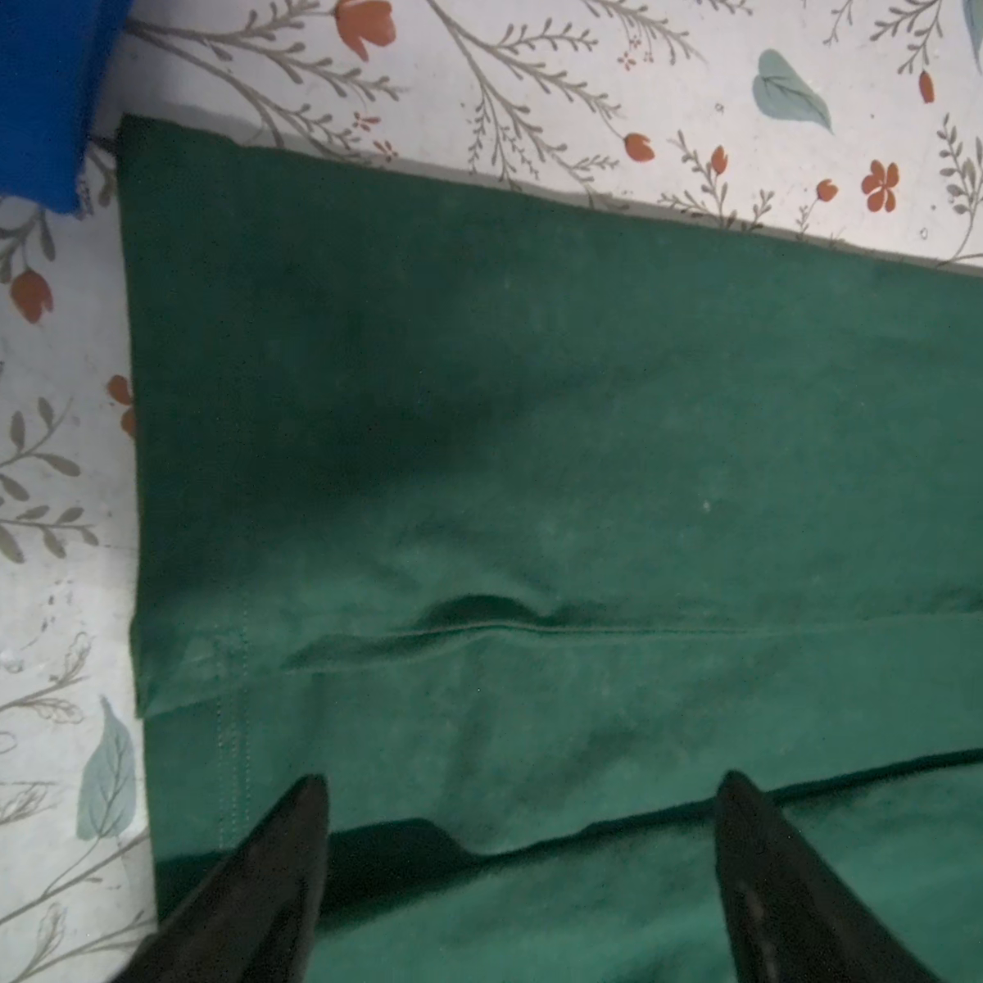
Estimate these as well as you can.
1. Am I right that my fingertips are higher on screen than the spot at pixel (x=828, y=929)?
Yes.
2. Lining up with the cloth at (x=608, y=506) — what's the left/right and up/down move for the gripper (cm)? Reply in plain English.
Pointing the fingers straight at the cloth at (x=608, y=506) calls for a shift of 2.9 cm right and 1.0 cm up.
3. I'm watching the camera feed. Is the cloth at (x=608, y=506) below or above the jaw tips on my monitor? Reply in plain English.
The cloth at (x=608, y=506) appears above the jaw tips in the frame.
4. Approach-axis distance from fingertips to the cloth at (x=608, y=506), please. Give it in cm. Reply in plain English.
The remaining forward travel before the fingers are even with the cloth at (x=608, y=506) is 8.4 cm.
